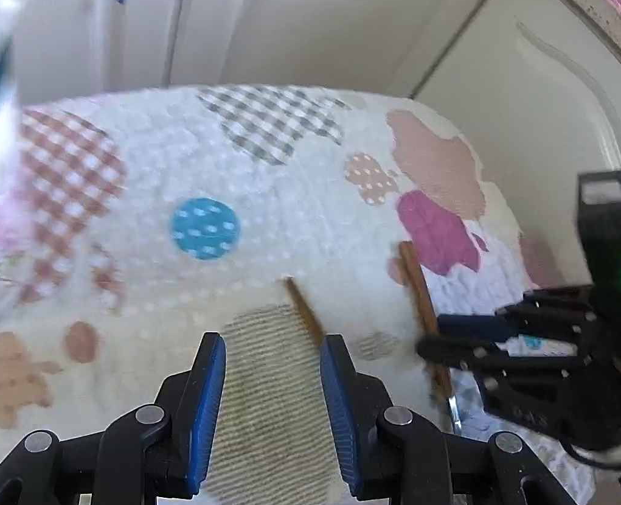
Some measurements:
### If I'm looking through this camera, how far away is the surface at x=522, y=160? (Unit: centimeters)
Approximately 49.1 centimeters.

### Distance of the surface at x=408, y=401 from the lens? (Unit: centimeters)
It's roughly 21.4 centimeters from the lens.

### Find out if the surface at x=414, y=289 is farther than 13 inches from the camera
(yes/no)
no

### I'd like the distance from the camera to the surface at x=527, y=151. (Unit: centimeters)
I'd say 48.0 centimeters.

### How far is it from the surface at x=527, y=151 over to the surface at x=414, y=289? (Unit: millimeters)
Roughly 382 millimeters in a straight line.

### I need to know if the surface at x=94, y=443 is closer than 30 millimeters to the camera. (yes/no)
no

